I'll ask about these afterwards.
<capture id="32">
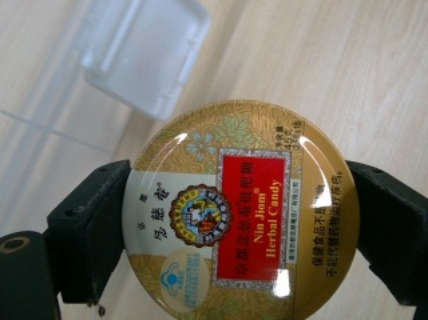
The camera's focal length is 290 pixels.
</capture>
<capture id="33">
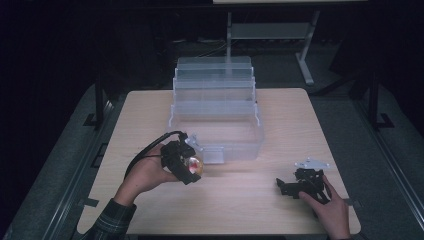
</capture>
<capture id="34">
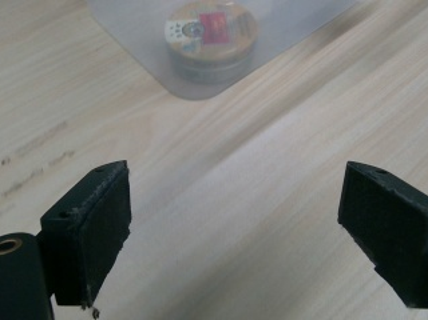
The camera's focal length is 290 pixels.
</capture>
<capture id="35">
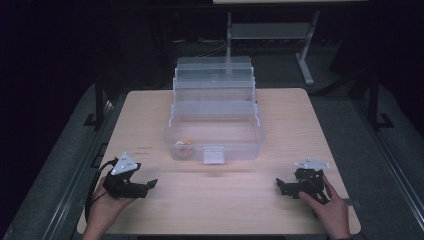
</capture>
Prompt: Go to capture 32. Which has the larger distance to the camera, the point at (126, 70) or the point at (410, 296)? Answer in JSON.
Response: {"answer": "point at (126, 70)"}

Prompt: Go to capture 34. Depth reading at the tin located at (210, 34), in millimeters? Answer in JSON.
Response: {"answer_mm": 213}

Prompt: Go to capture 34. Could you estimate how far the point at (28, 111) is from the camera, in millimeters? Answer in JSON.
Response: {"answer_mm": 217}

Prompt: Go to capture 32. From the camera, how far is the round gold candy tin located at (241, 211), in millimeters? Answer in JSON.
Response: {"answer_mm": 80}

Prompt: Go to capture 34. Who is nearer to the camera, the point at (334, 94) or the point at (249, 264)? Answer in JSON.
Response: {"answer": "point at (249, 264)"}

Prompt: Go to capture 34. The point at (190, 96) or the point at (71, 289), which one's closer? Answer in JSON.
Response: {"answer": "point at (71, 289)"}

